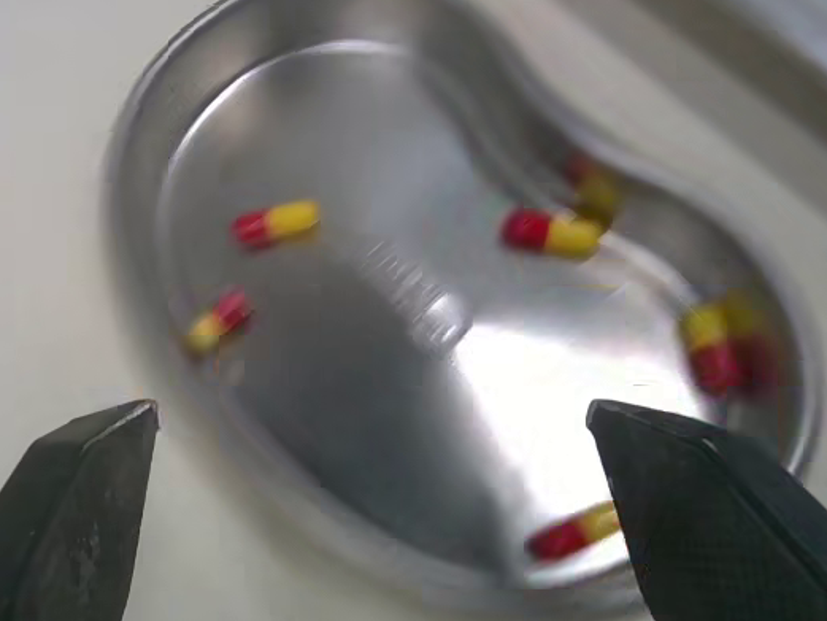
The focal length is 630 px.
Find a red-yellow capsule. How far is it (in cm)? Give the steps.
Pixel: (259, 229)
Edge pixels: (235, 235), (318, 214)
Apparent span = √((318 − 235)² + (235 − 214)²) = 86 px
Real span ≈ 2.3 cm
Depth = focal length × real span ÷ apparent span = 630 × 2.3 ÷ 86 = 16.8 cm
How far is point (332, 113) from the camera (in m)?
0.181
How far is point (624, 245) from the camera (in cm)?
15.2
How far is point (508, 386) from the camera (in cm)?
15.1
